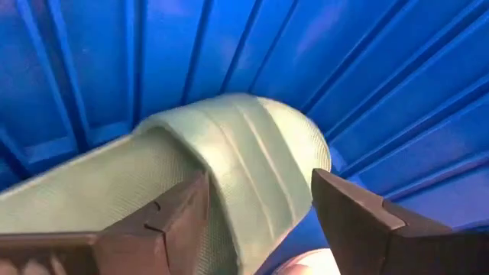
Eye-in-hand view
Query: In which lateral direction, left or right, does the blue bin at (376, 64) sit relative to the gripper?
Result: right
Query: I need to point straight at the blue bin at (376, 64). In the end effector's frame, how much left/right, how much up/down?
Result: 7.3 cm to the right, 4.3 cm up
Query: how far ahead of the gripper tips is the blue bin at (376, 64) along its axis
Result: 6.5 cm
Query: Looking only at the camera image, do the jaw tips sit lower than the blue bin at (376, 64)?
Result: yes
